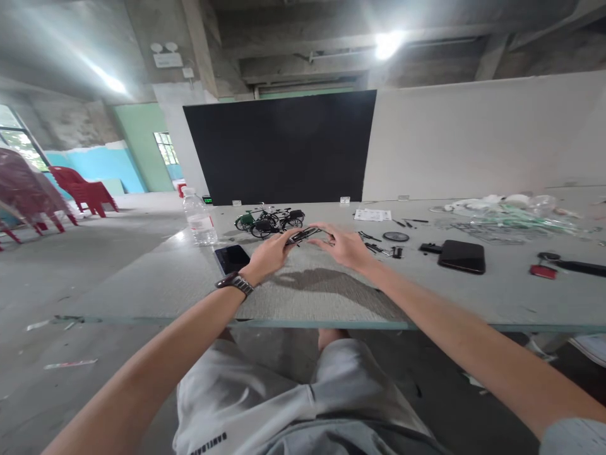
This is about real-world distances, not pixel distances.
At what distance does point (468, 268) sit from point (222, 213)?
0.893m

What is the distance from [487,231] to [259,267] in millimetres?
707

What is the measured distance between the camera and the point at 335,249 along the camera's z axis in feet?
1.267

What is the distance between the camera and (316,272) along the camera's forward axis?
0.443 meters

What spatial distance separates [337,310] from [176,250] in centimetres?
49.0

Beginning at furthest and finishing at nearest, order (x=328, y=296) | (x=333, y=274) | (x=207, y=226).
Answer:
(x=207, y=226)
(x=333, y=274)
(x=328, y=296)

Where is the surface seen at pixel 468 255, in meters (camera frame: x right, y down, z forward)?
(0.388, 0.087, 0.513)

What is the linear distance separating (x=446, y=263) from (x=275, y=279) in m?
0.389

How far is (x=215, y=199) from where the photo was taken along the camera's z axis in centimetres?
99.3

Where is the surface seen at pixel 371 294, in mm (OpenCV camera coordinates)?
(125, 163, 384)

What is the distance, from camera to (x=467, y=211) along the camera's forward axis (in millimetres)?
829

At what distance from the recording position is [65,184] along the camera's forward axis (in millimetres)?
2820

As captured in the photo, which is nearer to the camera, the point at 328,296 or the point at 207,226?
the point at 328,296

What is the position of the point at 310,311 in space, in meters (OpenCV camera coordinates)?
(0.011, 0.186, 0.336)

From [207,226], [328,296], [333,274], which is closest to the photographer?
[328,296]

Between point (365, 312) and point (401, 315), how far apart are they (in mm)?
53

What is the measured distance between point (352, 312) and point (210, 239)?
1.536ft

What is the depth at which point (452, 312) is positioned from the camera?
0.301m

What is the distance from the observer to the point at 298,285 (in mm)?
399

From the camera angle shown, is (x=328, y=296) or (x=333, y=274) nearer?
(x=328, y=296)

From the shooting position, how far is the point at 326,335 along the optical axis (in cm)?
73.9

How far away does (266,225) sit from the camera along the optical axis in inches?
23.40
